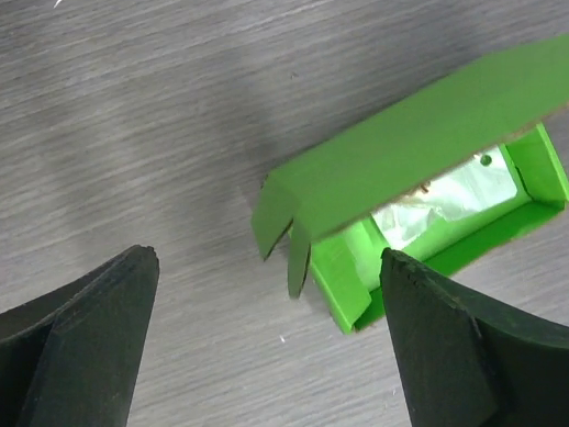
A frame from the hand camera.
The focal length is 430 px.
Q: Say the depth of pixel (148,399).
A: 8.8 inches
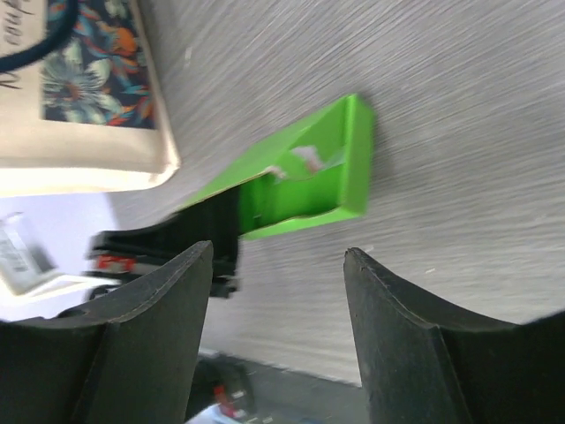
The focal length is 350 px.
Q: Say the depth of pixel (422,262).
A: 9.6 inches
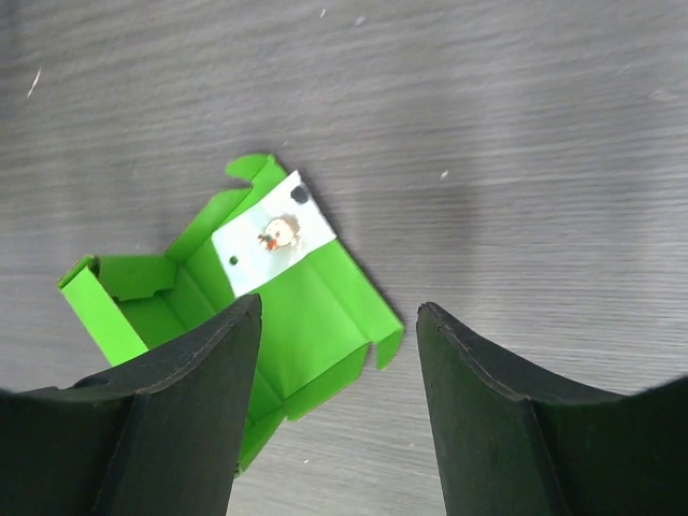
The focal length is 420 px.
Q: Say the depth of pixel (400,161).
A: 8.7 inches
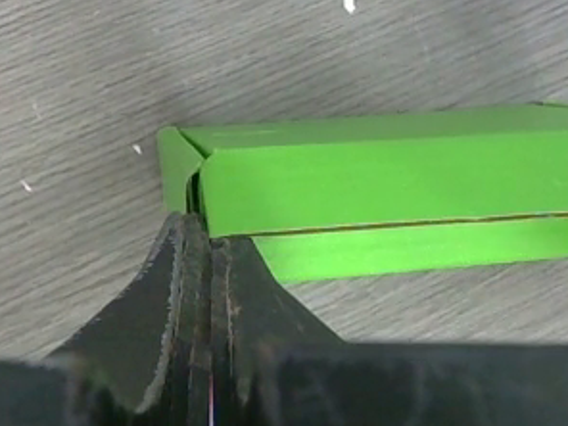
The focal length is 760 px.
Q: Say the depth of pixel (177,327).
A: 3.6 inches
